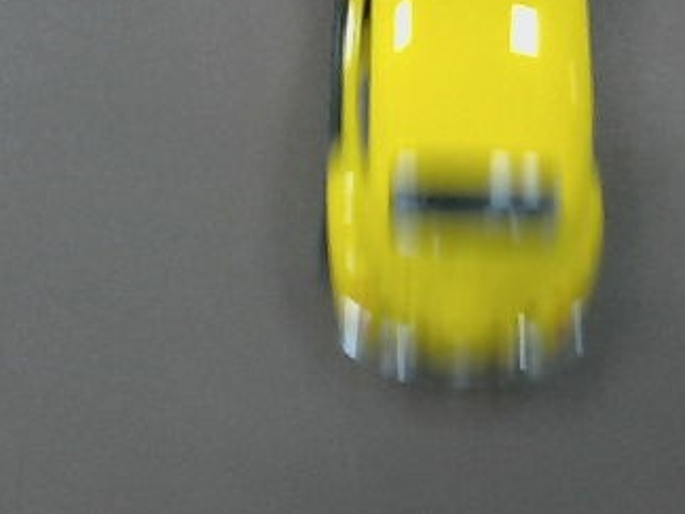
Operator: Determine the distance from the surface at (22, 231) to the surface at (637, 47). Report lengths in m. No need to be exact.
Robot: About 0.13 meters.
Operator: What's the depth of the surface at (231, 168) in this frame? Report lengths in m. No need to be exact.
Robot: It's about 0.20 meters away.
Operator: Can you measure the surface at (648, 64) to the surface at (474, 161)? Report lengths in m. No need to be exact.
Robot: Best guess: 0.06 meters.
